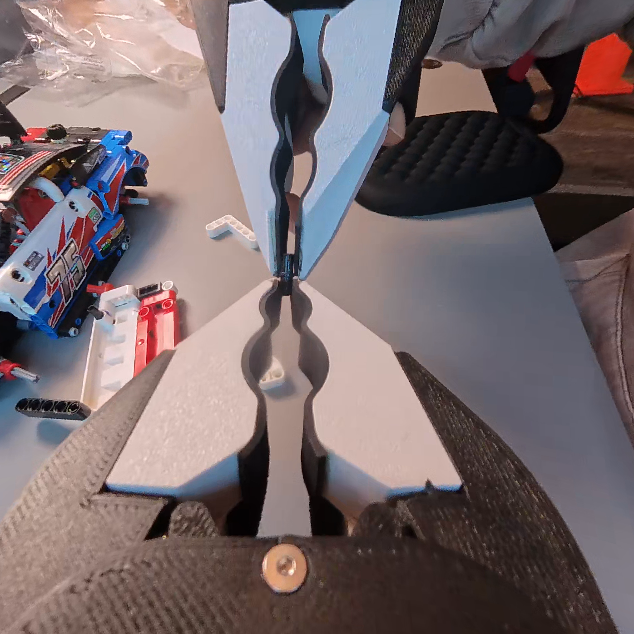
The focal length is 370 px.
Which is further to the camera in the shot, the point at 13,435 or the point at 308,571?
the point at 13,435

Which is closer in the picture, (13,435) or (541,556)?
(541,556)

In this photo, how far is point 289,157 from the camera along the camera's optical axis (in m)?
0.143

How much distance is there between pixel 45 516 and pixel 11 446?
0.166 metres

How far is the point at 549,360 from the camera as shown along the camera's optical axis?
218 millimetres

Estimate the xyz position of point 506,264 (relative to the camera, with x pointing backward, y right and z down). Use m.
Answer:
(-0.267, 0.129, -0.037)

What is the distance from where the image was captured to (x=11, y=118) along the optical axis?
0.240m

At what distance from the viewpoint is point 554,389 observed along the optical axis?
20.7 cm

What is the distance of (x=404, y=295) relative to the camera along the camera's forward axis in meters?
0.246

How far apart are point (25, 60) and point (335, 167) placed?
1.996ft

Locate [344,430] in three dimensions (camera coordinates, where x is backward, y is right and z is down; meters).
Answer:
(-0.075, 0.005, 0.023)

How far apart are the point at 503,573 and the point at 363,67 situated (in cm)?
14.5

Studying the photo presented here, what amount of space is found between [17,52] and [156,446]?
2.325 ft

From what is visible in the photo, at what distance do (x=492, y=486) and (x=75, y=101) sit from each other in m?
0.572

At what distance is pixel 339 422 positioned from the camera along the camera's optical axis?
7.7 centimetres

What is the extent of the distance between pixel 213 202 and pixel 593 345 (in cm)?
28.9

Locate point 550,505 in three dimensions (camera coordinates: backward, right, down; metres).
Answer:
(-0.065, 0.039, 0.032)

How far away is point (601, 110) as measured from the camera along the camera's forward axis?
76.29 inches

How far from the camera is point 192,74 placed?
1.480 ft

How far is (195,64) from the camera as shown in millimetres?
455
